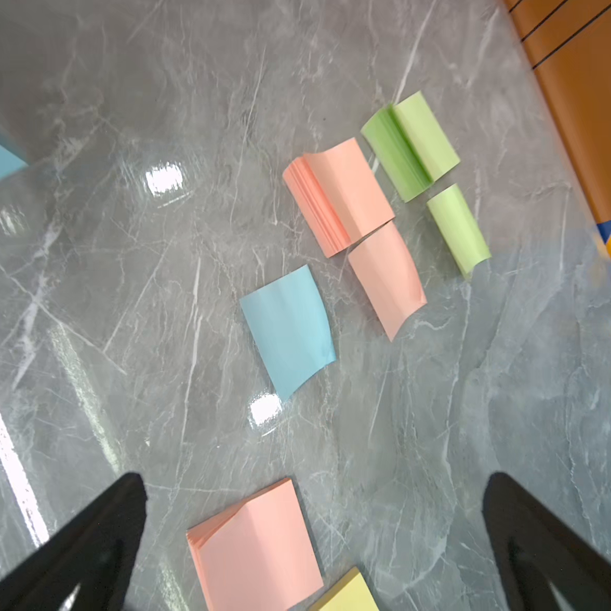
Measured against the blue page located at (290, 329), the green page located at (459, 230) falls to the right in the image.
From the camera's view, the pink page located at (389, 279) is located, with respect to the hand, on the right.
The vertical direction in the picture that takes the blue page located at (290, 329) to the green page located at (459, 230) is up.
